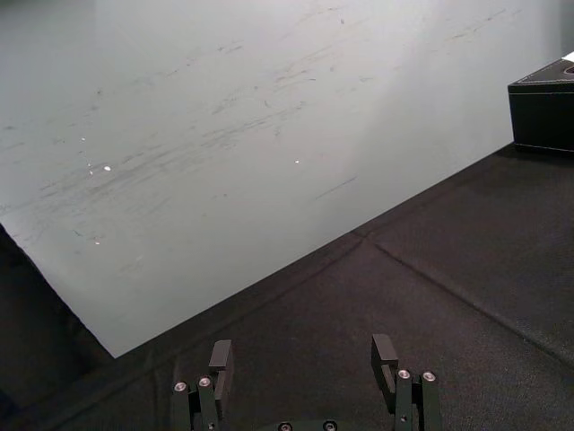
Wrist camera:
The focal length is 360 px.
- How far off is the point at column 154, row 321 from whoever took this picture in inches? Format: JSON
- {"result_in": 28.1}
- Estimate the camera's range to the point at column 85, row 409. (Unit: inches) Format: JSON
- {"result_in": 18.8}
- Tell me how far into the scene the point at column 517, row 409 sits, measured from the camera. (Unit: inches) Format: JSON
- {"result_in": 9.3}
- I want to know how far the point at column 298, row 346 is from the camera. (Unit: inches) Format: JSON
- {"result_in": 16.5}
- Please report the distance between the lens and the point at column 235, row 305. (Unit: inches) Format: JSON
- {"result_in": 21.6}
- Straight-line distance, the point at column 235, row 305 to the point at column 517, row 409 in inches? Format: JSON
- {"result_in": 15.5}
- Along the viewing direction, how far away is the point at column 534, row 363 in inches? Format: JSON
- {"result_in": 10.2}
